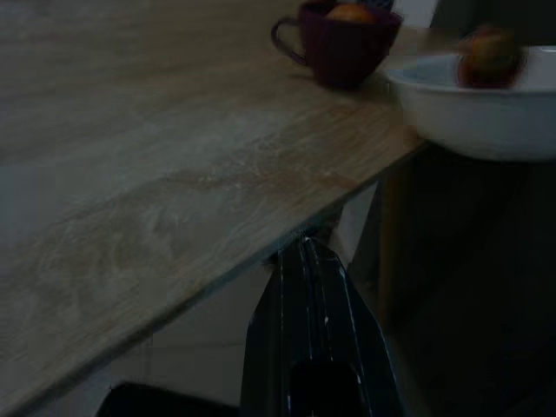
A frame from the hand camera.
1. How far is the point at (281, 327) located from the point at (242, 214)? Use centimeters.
about 11.7 cm
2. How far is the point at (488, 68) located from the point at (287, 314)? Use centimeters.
about 22.9 cm
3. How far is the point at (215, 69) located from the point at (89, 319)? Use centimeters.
about 28.4 cm
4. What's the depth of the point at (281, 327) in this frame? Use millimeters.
about 70 mm
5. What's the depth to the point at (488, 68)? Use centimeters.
about 21.8 cm
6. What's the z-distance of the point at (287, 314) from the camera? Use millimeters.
about 72 mm
